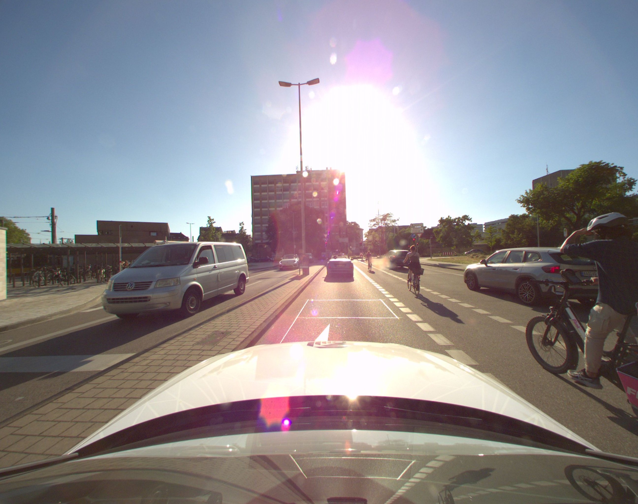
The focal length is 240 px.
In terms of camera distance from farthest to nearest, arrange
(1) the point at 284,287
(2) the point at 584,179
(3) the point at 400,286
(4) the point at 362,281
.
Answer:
(2) the point at 584,179, (4) the point at 362,281, (3) the point at 400,286, (1) the point at 284,287

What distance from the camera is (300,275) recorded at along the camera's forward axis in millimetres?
14346

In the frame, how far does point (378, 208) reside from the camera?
52642 millimetres

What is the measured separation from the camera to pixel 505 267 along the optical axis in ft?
24.7

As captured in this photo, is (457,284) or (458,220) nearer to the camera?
(457,284)

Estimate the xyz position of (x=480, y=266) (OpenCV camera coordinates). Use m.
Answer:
(5.80, 0.57, 8.84)

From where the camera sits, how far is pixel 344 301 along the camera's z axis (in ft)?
24.0

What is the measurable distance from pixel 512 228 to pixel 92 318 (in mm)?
90474

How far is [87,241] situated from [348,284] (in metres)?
35.2

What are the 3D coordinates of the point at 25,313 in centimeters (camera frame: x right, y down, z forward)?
(-844, 176, 677)

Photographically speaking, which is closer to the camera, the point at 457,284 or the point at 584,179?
the point at 457,284

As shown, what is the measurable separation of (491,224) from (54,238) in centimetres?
9097

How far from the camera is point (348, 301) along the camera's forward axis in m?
7.28

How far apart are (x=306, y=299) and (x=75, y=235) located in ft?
119

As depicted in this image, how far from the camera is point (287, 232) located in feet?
261

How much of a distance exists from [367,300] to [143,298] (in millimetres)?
5866

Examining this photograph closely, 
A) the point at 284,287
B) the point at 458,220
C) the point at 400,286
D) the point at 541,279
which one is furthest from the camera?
the point at 458,220

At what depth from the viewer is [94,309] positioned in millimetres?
7526

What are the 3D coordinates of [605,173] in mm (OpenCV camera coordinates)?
(31401, -8464, 26584)

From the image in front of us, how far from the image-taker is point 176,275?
576cm

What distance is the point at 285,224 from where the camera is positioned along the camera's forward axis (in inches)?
3149

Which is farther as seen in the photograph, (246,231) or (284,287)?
(246,231)

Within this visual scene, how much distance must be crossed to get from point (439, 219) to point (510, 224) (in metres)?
20.6
